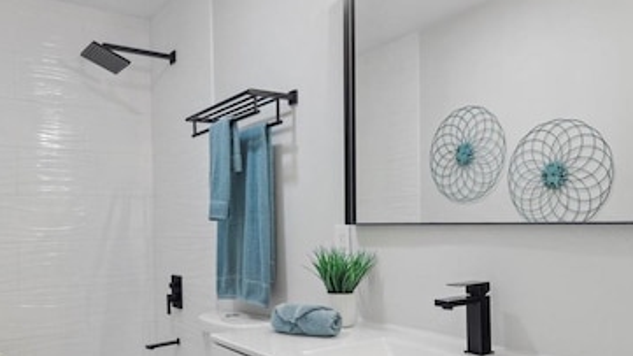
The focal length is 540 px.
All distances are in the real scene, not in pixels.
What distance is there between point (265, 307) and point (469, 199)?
1031 mm

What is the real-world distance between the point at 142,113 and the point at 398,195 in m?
2.09

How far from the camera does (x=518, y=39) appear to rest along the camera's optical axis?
4.31 feet

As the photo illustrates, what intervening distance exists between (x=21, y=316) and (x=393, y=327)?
82.6 inches

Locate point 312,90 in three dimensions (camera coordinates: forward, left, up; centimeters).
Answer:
(193, 1, 30)

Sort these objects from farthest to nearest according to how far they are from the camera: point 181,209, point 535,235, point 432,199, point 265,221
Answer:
point 181,209
point 265,221
point 432,199
point 535,235

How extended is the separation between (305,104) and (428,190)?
2.14ft

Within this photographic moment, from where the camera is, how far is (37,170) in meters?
2.82

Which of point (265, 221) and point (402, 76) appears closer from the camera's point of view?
point (402, 76)

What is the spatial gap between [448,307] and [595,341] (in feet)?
1.00

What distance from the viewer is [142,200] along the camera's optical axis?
315cm

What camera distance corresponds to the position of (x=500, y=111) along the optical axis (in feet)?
4.38

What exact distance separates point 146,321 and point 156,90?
1.35m

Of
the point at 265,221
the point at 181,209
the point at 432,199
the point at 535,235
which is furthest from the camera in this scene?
the point at 181,209

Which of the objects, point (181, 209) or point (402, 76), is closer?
point (402, 76)

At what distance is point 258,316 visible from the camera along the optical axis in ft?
7.07

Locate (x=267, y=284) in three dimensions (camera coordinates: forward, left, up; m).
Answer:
(2.01, 0.19, -0.41)

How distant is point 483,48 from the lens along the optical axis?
4.56ft

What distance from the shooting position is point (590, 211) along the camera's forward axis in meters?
1.14

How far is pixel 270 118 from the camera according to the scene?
2.16 metres

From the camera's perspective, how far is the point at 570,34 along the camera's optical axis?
1.21 m

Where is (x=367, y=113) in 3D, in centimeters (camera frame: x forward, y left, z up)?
(169, -16, 20)

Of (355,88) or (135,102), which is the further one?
(135,102)
